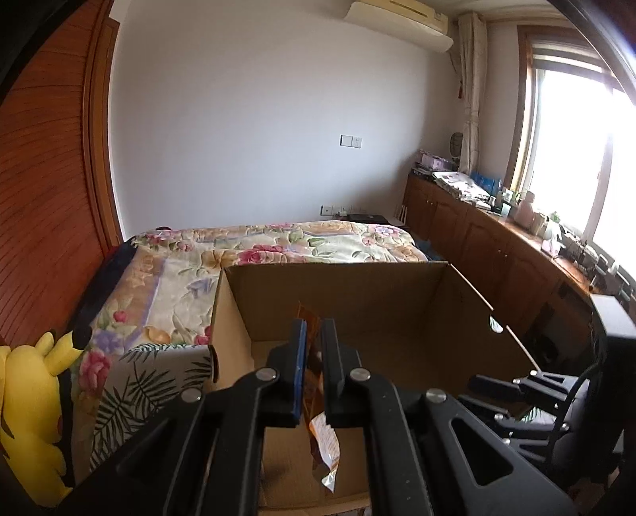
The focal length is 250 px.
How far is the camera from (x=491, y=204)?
1336 mm

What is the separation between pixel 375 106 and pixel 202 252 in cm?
167.2

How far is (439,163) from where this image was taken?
169.0 cm

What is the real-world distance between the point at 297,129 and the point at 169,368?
5.844 ft

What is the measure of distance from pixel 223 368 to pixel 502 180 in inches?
80.75

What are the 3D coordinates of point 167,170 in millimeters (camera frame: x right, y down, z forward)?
(-1153, -720, 1537)

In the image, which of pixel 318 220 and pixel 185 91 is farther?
pixel 318 220

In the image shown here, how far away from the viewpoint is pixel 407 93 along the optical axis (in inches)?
61.91

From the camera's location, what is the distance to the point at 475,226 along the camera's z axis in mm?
1335

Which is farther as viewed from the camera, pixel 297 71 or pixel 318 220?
pixel 318 220

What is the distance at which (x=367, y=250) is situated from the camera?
1.14 m

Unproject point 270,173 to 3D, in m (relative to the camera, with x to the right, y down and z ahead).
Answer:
(-0.351, -0.697, 1.777)

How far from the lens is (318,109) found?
156.2cm

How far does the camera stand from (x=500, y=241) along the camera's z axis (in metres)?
1.14

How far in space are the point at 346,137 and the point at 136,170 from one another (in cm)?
170.9

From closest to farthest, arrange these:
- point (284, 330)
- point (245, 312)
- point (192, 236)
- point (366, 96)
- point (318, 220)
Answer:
point (245, 312), point (284, 330), point (192, 236), point (366, 96), point (318, 220)

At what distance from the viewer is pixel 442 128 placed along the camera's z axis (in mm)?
1788

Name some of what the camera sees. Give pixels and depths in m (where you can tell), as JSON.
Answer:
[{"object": "floral bedspread", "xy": [278, 246], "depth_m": 1.058}, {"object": "yellow plush toy", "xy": [31, 409]}]
